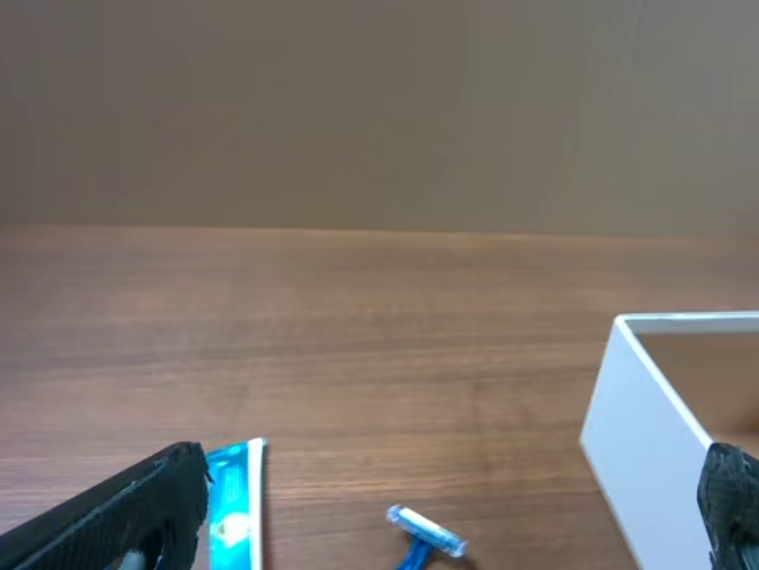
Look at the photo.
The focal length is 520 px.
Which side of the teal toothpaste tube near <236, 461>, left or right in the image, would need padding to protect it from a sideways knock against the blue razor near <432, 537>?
right
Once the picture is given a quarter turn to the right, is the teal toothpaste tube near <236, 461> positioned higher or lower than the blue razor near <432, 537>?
higher
